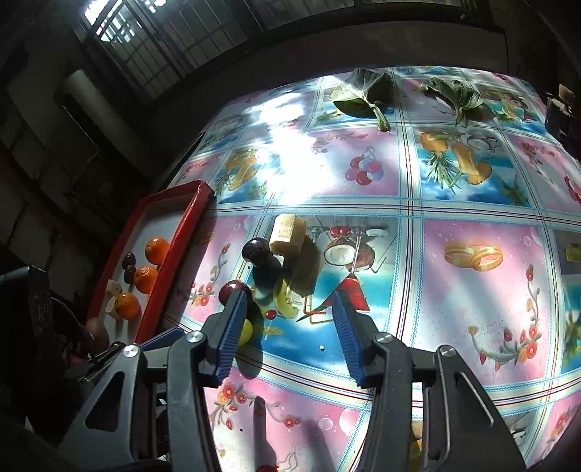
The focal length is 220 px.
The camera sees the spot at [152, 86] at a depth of 134.3 centimeters.
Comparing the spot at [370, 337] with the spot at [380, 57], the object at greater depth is the spot at [380, 57].
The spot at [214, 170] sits 35.4 centimeters from the camera.
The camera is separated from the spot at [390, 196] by 18.3 centimeters.
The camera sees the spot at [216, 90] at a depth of 117.4 centimeters.
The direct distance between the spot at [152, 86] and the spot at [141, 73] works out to 19.3 centimeters.
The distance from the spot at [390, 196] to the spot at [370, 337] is 14.4 centimeters.
